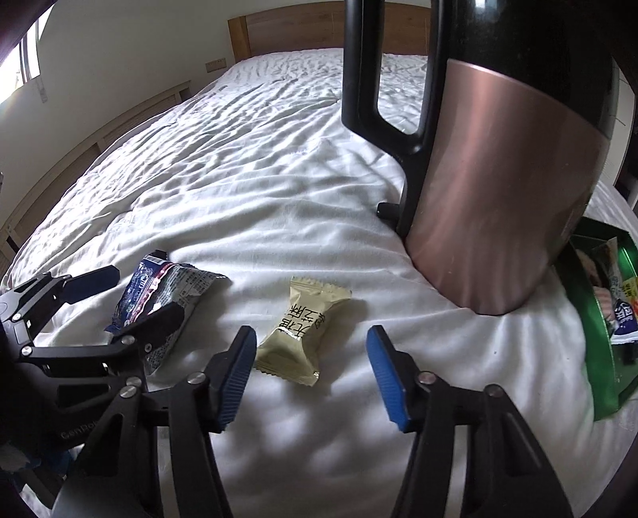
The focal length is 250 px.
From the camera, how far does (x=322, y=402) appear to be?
0.109 metres

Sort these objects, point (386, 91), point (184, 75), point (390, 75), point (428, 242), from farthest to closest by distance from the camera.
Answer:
point (184, 75), point (390, 75), point (386, 91), point (428, 242)

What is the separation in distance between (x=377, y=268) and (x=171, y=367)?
0.157m

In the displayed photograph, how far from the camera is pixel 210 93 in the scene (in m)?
0.763

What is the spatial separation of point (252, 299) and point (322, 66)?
43.71 inches

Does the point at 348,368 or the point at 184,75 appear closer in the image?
the point at 348,368

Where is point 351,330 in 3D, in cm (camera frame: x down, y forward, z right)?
(3.7, 13.6, 2.3)

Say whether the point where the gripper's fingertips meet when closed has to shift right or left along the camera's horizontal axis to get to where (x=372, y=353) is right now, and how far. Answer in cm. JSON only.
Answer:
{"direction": "right", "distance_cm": 2.7}

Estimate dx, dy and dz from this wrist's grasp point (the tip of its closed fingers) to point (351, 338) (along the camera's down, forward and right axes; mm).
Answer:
(4, 3, 21)

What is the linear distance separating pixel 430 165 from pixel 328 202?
0.315ft

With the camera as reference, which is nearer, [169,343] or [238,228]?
[169,343]

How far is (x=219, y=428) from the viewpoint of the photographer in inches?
2.38

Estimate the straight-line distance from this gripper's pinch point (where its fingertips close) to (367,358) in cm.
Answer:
3.2

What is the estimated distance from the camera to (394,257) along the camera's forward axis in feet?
0.587

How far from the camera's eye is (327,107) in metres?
0.433

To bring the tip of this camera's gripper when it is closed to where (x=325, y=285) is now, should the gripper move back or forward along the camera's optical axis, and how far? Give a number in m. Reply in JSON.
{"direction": "forward", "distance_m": 0.021}

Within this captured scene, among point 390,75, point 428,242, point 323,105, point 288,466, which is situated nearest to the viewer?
point 288,466

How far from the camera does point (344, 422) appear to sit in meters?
0.102

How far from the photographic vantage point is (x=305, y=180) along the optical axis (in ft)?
0.754

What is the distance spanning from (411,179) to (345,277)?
0.283 feet

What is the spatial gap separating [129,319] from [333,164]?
0.241 m

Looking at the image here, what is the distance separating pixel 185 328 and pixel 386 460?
14.5 cm

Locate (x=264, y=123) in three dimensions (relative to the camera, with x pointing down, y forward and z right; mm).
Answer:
(-269, 401, -89)

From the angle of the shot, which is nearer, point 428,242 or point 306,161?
point 428,242

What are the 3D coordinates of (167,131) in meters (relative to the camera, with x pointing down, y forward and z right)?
(-0.345, 0.477, -0.369)

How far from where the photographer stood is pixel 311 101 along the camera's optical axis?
1.547ft

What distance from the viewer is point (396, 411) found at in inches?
2.71
